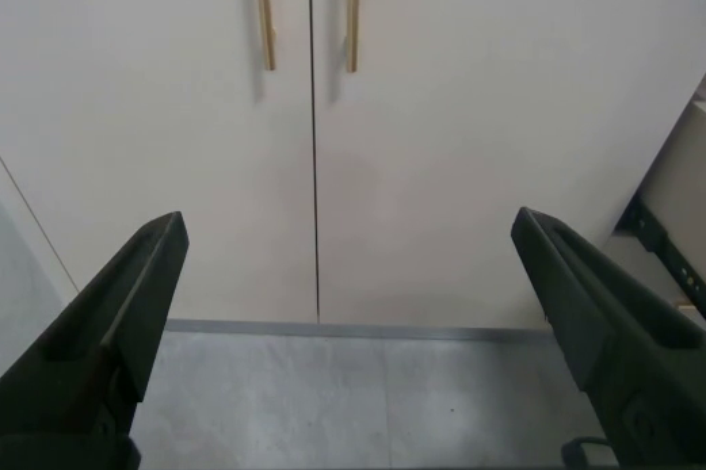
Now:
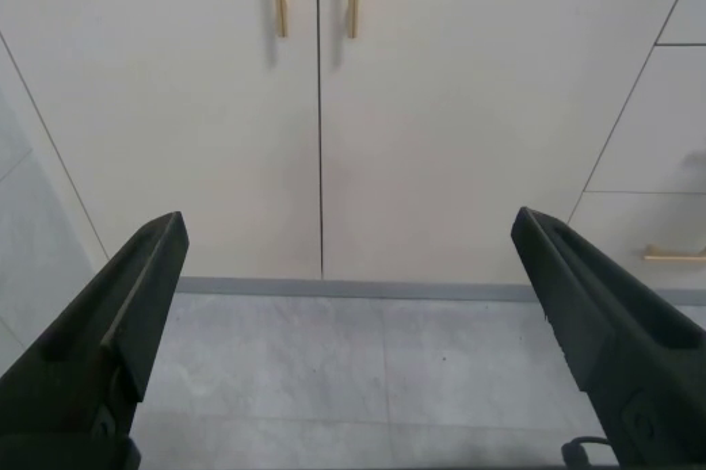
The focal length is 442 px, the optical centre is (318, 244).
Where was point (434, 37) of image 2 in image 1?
[447, 69]
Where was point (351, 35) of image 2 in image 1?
[351, 69]
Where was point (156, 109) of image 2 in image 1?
[128, 146]
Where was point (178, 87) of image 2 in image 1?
[151, 123]
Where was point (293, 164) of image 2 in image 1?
[285, 206]
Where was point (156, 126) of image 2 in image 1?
[129, 165]
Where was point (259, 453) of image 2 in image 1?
out of view
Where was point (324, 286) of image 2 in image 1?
[320, 329]
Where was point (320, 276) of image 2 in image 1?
[316, 320]
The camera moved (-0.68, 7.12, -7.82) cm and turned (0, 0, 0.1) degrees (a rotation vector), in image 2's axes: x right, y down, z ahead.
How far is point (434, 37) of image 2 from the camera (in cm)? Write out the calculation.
Same point in image 1: (447, 69)
Lens distortion: small
Corrected for the turn = (447, 69) rotated by (0, 0, -0.1) degrees = (447, 69)
Parallax in y = 69 - 37 = 32 px
Pixels from centre = 69 - 244 = -175 px
Depth = (focal length * move down - pixels from centre * move ahead) / parallax = (442 * 7.12 - (-175) * (-7.82)) / 32 = (3147.04 - 1368.5) / 32 = 1778.54 / 32 = 55.6 cm
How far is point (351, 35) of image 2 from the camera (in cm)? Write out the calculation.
Same point in image 1: (351, 69)
Lens distortion: small
Corrected for the turn = (351, 69) rotated by (0, 0, -0.1) degrees = (351, 69)
Parallax in y = 69 - 35 = 34 px
Pixels from centre = 69 - 244 = -175 px
Depth = (focal length * move down - pixels from centre * move ahead) / parallax = (442 * 7.12 - (-175) * (-7.82)) / 34 = (3147.04 - 1368.5) / 34 = 1778.54 / 34 = 52.3 cm
